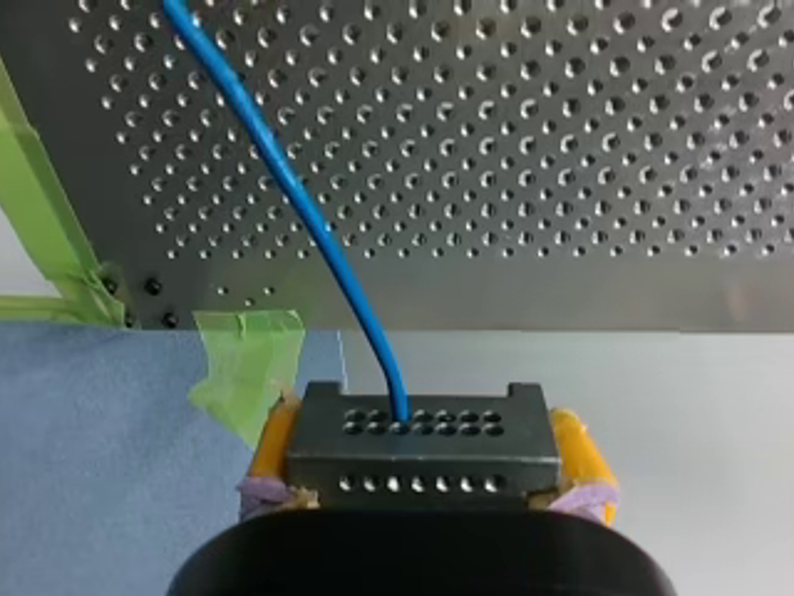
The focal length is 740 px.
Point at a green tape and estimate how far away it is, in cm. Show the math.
Location: (251, 341)
Edges: (242, 437), (250, 313)
Apparent size = √((250 - 242)² + (437 - 313)²) = 124 px
Physical size ≈ 8.1 cm
Distance = focal length × physical size / apparent size = 740 × 8.1 / 124 = 48.3 cm
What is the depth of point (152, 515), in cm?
66.7
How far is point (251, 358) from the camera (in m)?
0.506
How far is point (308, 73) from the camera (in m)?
0.357
